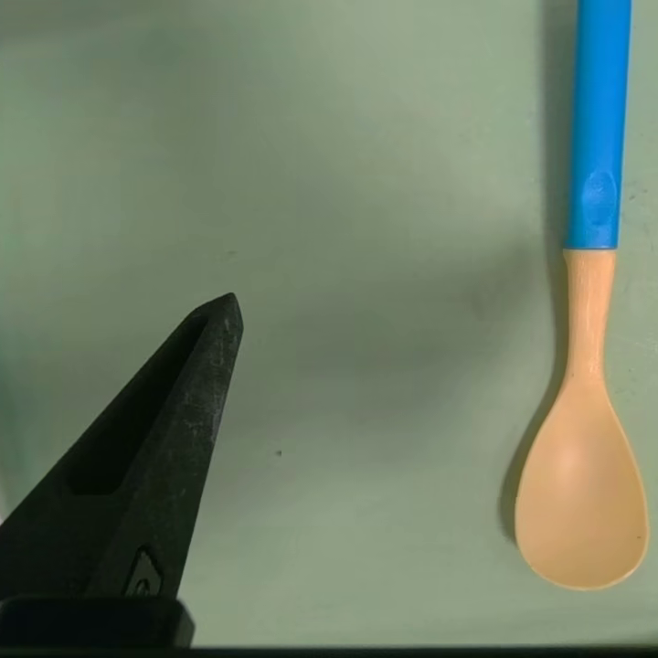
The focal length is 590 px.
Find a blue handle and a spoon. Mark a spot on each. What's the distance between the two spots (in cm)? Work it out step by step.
Blue handle: at (601, 195), depth: about 16.2 cm
Spoon: at (581, 514), depth: about 18.1 cm
Gap across the image: about 9.4 cm
Depth gap = 18.1 - 16.2 = 1.9 cm
Total distance = sqrt(gap across the image^2 + depth gap^2) = sqrt(9.4^2 + 1.9^2) = 9.6 cm
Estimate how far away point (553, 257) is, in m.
0.18
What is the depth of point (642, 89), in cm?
17.3
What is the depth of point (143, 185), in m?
0.18
